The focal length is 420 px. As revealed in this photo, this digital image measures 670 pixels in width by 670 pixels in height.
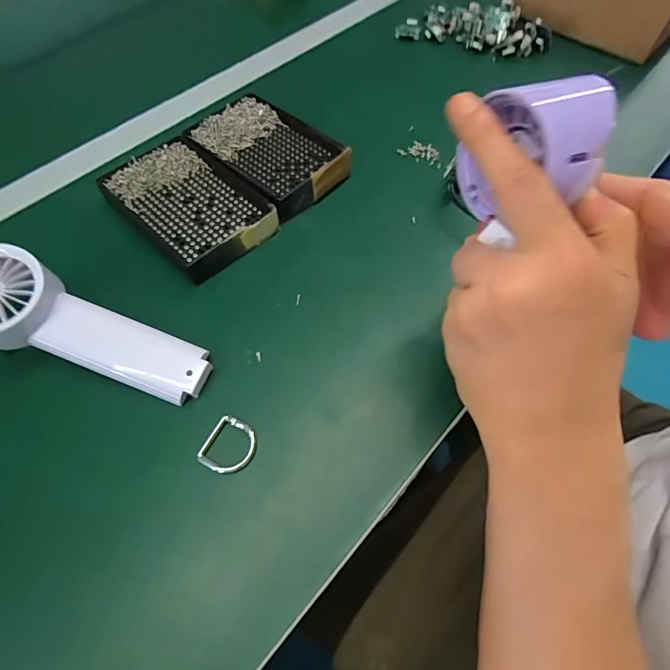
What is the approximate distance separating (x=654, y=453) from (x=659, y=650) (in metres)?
0.18

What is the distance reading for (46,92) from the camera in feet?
1.53

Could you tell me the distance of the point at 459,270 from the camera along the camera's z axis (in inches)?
8.80

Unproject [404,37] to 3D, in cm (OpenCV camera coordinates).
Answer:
(8.7, -37.2, 52.1)

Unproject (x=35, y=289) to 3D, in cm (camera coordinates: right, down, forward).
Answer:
(-19.5, -2.9, 27.1)

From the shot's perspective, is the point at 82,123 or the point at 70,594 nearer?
the point at 70,594

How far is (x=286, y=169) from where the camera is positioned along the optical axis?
377 mm

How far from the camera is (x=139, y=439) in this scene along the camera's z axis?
14.15 inches

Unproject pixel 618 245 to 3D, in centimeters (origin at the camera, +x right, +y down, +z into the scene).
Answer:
(13.4, -4.2, 19.7)

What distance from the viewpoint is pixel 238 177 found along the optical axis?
358 mm

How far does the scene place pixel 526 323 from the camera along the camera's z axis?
18.2 centimetres

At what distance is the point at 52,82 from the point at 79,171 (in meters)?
0.16

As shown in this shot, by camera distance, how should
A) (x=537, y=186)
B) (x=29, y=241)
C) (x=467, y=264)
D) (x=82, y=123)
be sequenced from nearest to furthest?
(x=537, y=186)
(x=467, y=264)
(x=29, y=241)
(x=82, y=123)

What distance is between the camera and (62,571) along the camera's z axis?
0.29 metres

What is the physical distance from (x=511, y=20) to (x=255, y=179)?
1.295ft

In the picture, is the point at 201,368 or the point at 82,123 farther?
the point at 82,123

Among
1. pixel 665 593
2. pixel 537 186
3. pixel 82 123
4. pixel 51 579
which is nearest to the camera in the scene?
pixel 537 186

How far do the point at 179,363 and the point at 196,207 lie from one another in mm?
148

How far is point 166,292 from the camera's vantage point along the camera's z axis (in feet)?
1.04

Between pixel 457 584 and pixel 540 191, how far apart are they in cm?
30.7

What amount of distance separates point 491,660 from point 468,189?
0.824ft

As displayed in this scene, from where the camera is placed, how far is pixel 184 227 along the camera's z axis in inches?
13.44

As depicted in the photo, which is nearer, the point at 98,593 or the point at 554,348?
the point at 554,348
